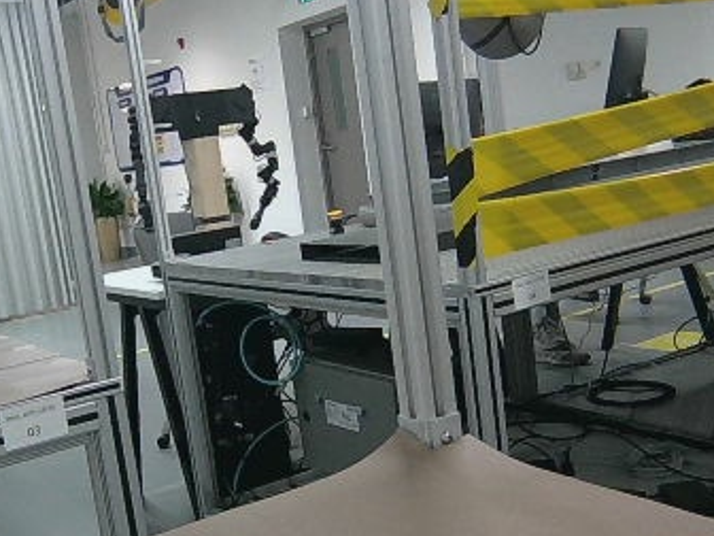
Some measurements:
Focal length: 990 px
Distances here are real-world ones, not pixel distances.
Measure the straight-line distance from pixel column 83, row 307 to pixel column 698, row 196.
1240 millimeters
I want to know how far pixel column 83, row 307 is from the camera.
1209 millimeters
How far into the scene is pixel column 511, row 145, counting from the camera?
1660 millimeters
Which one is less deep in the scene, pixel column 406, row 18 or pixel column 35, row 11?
Pixel column 406, row 18
